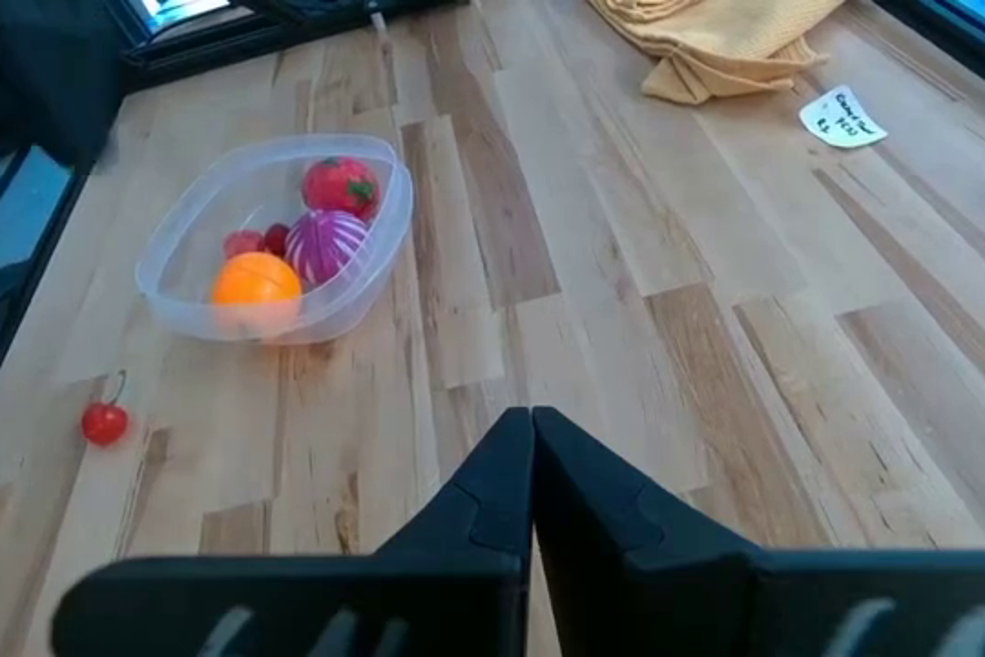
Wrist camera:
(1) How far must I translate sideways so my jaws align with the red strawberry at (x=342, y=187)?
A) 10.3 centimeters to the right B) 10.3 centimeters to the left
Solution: B
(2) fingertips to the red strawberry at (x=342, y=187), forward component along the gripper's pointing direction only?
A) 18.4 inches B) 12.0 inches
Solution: B
